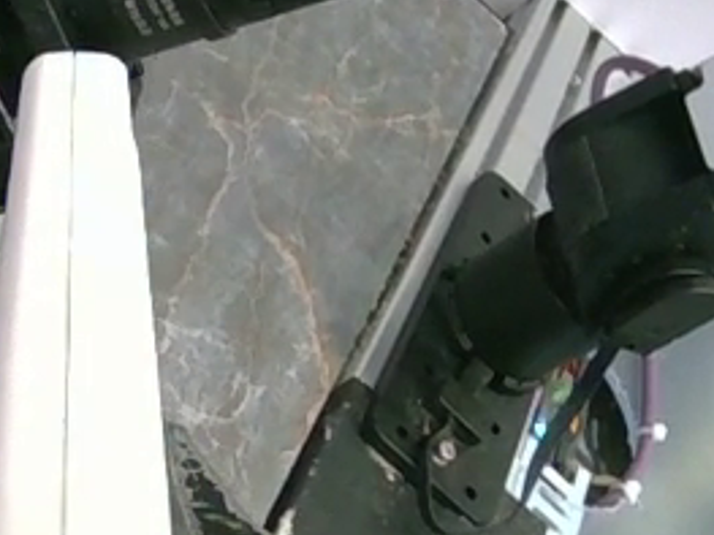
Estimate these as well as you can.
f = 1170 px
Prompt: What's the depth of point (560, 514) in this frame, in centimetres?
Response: 55.5 cm

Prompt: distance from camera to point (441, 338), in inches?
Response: 21.6 in

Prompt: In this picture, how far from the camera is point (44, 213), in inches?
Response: 5.1 in

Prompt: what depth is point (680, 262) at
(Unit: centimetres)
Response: 47.2 cm

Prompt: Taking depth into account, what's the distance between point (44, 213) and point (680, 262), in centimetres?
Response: 37.5 cm

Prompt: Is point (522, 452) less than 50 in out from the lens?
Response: yes

